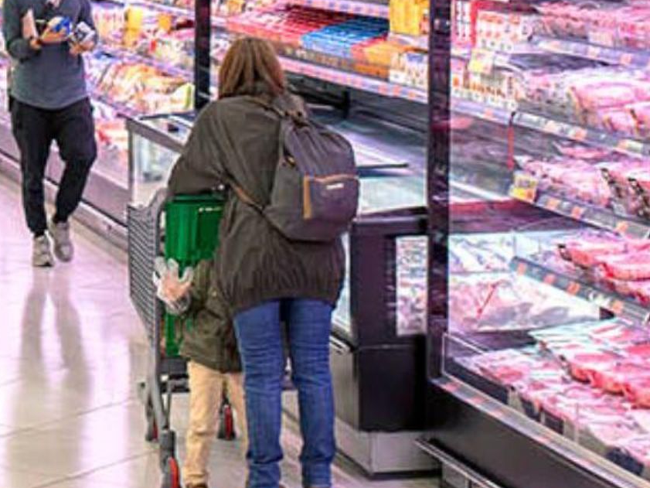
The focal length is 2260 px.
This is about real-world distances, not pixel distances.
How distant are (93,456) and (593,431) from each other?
2.19 m

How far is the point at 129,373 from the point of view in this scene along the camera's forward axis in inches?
374

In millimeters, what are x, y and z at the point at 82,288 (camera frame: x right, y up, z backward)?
(-1224, -226, -11401)

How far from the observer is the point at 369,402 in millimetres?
7792

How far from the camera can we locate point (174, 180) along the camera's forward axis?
286 inches

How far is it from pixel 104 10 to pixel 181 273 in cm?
676

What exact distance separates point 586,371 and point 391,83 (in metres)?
2.25

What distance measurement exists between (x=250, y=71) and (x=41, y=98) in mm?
4883

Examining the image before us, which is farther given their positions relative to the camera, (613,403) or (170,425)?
(170,425)

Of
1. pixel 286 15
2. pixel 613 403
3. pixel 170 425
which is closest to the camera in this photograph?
pixel 613 403

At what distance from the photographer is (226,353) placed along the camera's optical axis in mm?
7336

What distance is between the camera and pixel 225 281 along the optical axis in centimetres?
712

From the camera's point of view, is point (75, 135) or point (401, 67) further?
point (75, 135)

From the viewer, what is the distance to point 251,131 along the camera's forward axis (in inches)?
279

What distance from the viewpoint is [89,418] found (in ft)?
28.6

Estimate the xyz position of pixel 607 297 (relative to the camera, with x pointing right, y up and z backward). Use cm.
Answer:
(86, -16, -687)

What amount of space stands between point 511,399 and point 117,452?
1.65 m

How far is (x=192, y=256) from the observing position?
7.36 meters

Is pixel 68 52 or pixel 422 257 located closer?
pixel 422 257

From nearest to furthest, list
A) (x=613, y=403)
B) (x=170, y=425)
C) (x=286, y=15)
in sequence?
(x=613, y=403)
(x=170, y=425)
(x=286, y=15)

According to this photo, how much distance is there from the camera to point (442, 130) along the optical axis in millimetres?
7694

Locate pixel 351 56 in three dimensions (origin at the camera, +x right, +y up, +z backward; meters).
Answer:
(0.11, 0.79, -9.50)

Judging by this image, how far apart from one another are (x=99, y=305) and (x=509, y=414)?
4.12 metres
